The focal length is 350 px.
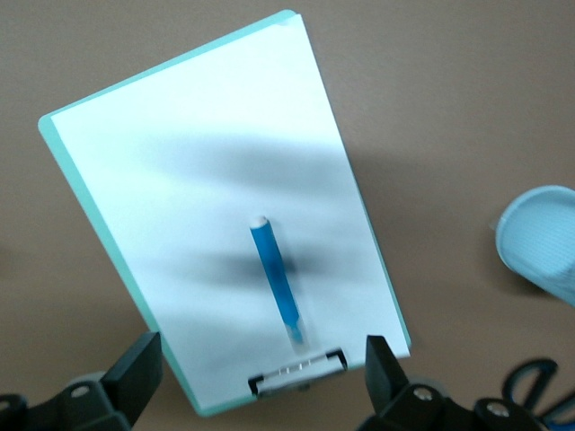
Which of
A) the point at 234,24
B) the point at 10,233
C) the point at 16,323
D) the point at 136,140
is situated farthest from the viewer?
the point at 16,323

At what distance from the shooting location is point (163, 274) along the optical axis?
0.307m

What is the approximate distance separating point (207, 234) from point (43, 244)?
5.76 inches

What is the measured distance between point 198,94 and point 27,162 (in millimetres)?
154

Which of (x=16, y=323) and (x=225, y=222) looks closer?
(x=225, y=222)

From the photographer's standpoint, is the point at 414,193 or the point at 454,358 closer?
the point at 414,193

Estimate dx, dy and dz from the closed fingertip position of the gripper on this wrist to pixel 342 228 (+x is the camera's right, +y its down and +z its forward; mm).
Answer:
(56, -50, 132)

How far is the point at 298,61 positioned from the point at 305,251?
154 millimetres

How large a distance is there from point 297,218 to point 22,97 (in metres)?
0.239

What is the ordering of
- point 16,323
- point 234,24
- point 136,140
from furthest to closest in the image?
point 16,323 → point 136,140 → point 234,24

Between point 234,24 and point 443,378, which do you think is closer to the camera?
point 234,24

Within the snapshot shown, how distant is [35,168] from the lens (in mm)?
285

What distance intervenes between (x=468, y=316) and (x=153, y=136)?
1.045 feet

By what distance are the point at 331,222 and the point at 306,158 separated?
0.058 metres

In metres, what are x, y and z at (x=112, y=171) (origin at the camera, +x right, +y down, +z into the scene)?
(-0.146, -0.038, 0.285)

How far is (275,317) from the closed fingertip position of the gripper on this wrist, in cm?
15.7

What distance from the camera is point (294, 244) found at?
0.985 feet

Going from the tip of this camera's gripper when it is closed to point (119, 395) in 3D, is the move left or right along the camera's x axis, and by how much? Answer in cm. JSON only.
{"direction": "left", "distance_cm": 4.5}

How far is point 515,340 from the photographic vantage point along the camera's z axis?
325mm

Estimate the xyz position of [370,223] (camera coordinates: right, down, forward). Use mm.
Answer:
(69, 5, 297)

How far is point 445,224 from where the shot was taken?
297 millimetres

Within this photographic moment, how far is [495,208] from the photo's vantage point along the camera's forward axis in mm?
293

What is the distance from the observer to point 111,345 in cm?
32.7

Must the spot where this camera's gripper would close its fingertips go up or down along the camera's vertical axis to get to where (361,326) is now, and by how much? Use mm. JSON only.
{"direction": "down", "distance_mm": 41}

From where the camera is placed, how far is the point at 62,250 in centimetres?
30.3

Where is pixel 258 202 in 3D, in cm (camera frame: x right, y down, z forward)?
(-2.6, -1.2, 29.1)

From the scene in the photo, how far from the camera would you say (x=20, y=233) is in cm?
29.9
